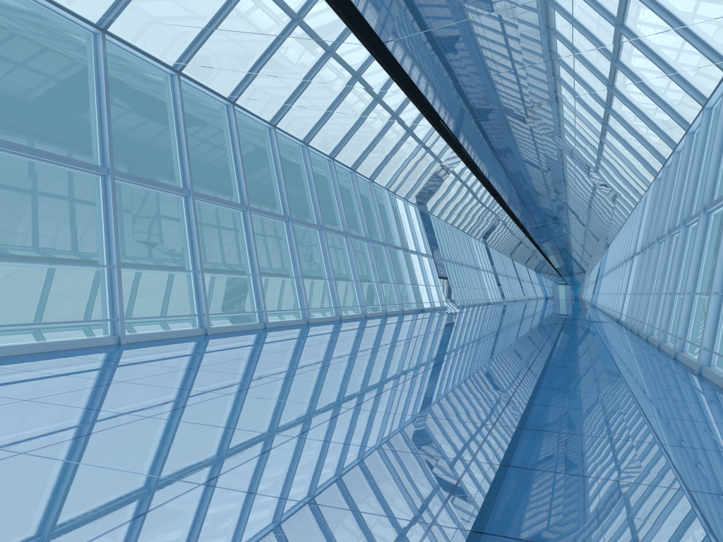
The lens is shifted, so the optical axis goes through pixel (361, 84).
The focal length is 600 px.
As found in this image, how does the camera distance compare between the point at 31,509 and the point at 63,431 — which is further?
the point at 63,431

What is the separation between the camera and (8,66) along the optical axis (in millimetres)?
51659

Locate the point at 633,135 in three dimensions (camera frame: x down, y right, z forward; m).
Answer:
(1.11, 5.98, 13.14)

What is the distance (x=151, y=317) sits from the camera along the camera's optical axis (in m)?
8.33

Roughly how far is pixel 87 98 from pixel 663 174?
4498cm

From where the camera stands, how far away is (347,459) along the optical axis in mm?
3040

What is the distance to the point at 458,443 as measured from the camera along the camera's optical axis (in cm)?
346

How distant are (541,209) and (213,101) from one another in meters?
29.3

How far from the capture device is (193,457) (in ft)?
9.70

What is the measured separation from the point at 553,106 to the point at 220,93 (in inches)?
255

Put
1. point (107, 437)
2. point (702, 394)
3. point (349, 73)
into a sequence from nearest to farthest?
point (107, 437) < point (702, 394) < point (349, 73)

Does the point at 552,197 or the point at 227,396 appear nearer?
the point at 227,396

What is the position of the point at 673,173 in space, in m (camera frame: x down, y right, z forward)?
(2.27, 7.94, 15.22)

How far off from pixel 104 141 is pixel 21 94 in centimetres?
4894

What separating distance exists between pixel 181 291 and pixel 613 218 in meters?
28.0

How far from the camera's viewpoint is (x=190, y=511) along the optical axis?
2279 millimetres

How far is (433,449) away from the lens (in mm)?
3312

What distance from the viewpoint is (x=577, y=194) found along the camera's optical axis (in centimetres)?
1982

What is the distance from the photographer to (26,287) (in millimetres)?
44724

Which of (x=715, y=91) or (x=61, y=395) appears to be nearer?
(x=61, y=395)

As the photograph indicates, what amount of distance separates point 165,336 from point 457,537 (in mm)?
7318

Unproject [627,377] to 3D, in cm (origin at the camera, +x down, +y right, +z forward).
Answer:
(325, 296, 665)

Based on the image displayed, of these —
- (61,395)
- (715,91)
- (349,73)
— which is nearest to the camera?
(61,395)
